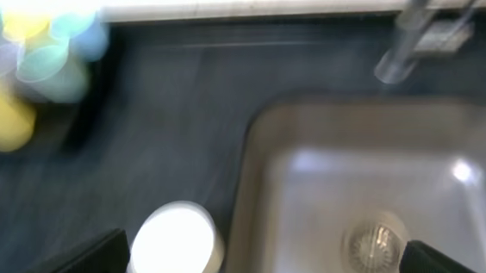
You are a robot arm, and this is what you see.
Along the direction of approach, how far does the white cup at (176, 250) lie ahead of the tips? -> 11.7 cm.
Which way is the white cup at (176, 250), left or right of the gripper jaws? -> Left.
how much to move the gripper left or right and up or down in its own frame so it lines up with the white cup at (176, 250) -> Left: 8.5 cm, down: 13.1 cm.
